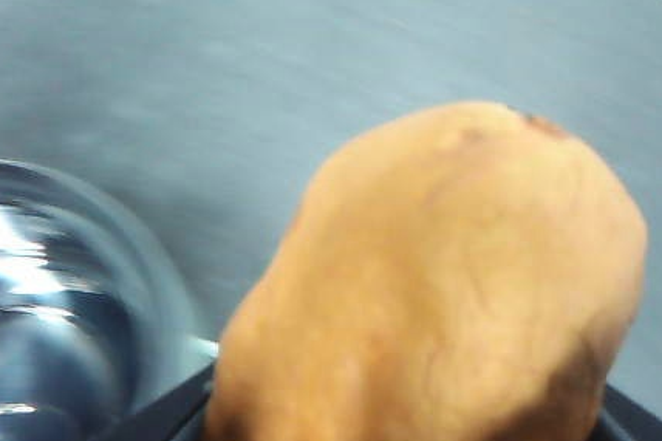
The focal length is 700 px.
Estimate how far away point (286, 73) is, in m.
0.56
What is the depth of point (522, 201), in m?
0.09
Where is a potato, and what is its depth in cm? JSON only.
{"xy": [423, 358], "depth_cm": 7.9}
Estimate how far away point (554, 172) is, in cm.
9.1
